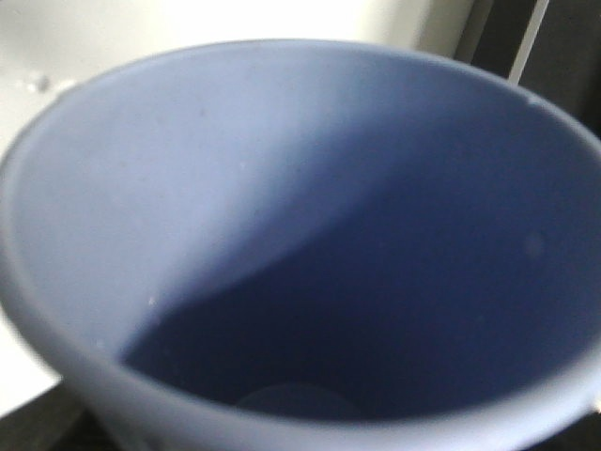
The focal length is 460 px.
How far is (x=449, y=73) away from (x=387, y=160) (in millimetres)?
21

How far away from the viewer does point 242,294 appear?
11.4 centimetres

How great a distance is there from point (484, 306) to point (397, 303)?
2.3cm

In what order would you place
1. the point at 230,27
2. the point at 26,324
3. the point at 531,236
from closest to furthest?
the point at 26,324, the point at 531,236, the point at 230,27

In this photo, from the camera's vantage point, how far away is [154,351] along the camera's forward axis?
95mm

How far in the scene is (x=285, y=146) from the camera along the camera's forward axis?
3.87 inches

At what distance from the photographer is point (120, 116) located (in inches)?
3.12

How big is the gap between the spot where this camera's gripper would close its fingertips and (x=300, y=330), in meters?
0.009

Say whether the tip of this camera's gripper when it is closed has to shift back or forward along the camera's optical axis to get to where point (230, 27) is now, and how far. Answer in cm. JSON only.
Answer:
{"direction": "forward", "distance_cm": 19.8}

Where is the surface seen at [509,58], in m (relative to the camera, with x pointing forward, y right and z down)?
(0.247, 0.112, -0.082)

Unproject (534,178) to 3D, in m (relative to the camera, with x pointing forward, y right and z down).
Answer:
(0.074, 0.037, -0.006)

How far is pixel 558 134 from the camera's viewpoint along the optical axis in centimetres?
6.9

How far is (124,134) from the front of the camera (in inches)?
3.17

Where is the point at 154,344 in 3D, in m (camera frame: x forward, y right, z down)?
(0.095, -0.029, 0.026)

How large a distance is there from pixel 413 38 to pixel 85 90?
11.08 inches

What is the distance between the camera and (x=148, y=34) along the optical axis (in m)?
0.32

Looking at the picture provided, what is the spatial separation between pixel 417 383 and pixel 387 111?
5.1cm

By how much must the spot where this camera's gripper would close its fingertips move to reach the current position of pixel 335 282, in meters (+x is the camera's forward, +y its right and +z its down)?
(-0.001, 0.006, -0.015)

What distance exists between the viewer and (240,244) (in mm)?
106

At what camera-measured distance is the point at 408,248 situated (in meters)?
0.10

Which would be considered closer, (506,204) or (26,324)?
(26,324)

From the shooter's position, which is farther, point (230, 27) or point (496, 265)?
point (230, 27)

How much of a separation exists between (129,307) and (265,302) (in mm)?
40

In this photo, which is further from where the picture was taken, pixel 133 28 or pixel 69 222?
pixel 133 28

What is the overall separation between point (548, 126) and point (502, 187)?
13 millimetres

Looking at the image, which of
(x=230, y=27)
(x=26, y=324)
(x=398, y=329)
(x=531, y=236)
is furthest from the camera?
(x=230, y=27)

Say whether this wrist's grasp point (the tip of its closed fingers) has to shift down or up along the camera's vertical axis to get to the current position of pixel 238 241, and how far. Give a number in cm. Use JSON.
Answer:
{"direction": "up", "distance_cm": 2.6}
